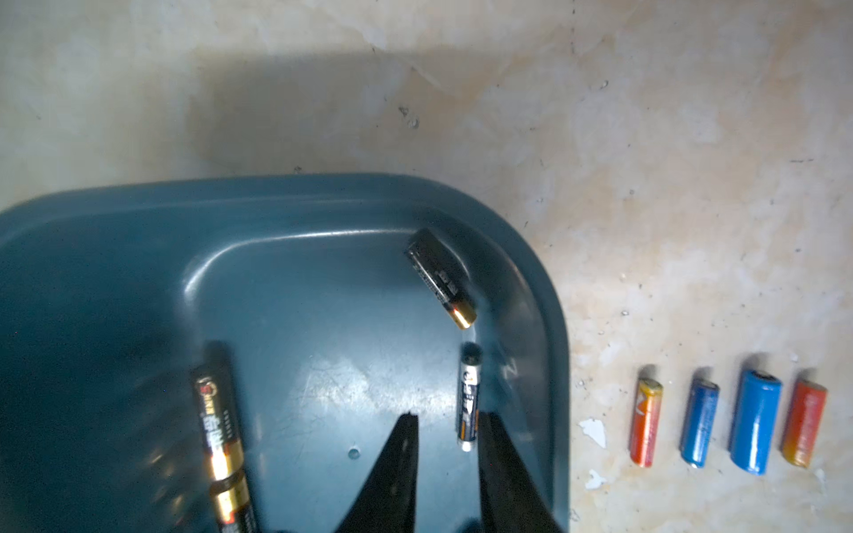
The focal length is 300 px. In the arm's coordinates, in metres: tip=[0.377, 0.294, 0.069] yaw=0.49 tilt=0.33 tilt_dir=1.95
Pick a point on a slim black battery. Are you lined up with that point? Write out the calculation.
Slim black battery: at (468, 399)
Where the gripper would land: (432, 359)
Error right in the picture ≈ 0.018 m
Error up in the picture ≈ -0.020 m
Picture right, in the arm's axes = (cos(yaw), sin(yaw)) = (cos(0.49), sin(0.49)) = (0.882, 0.471)
Picture up, in the arm's axes = (-sin(yaw), cos(yaw)) = (-0.471, 0.882)
Move = error right × picture right + error up × picture up = 0.018 × (0.882, 0.471) + (-0.020) × (-0.471, 0.882) = (0.025, -0.009) m
New position = tip + move = (0.377, 0.294) + (0.025, -0.009) = (0.402, 0.285) m
Distance to move = √(0.025² + (-0.009)²) = 0.027 m
Lined up (within 0.02 m)? 0.027 ≥ 0.02, so no
